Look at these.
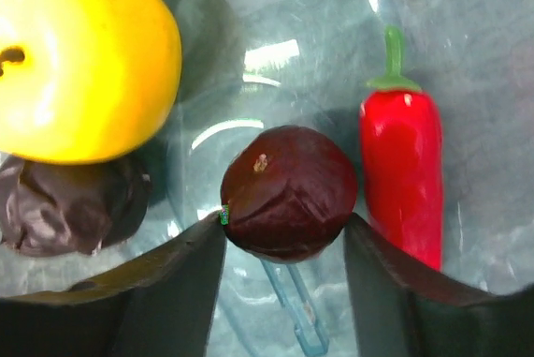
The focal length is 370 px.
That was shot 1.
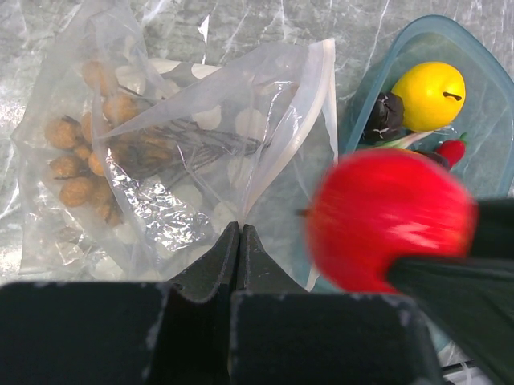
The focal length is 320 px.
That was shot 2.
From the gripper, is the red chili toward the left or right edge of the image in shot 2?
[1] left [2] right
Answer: [2]
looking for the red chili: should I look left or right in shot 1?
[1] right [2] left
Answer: [1]
